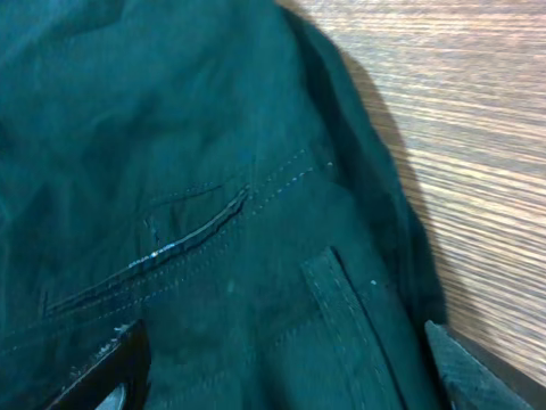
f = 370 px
Give me the depth of the point at x=132, y=277. Answer in cm. -> 18.1
Which of the two, the point at x=380, y=87 or the point at x=294, y=366, is further from the camera? -> point at x=380, y=87
Which is farther out, the point at x=408, y=90 or the point at x=89, y=330? -> point at x=89, y=330
Measure the stitched pocket slit at x=195, y=232 to the point at x=380, y=87, straight line. Answer in cm. -> 10.6
Which of the point at x=297, y=252 and the stitched pocket slit at x=195, y=232 is the camera farther from? -> stitched pocket slit at x=195, y=232
Say the depth of the point at x=200, y=286. Answer in cm. -> 16.3
distance from the point at x=294, y=366 to the point at x=200, y=286 in cm? -> 5.6
The point at x=297, y=252 to the point at x=408, y=90, how far in cm? -> 8.2
